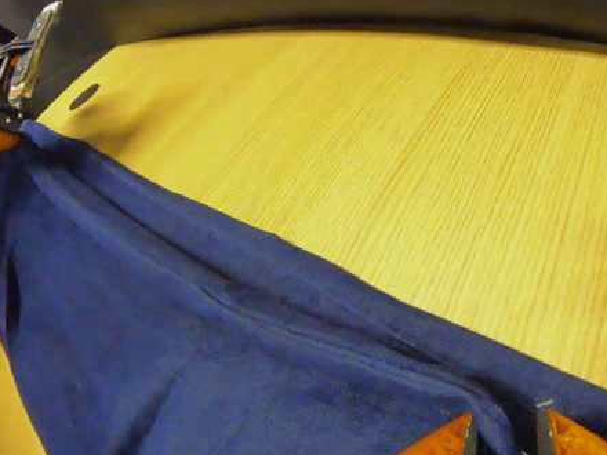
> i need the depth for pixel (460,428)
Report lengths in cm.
12.2
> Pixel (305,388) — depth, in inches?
7.1
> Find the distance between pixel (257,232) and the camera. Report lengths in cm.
24.8
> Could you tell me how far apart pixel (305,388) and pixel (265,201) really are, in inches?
5.0
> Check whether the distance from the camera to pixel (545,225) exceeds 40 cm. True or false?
False
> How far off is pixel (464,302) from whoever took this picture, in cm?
17.6
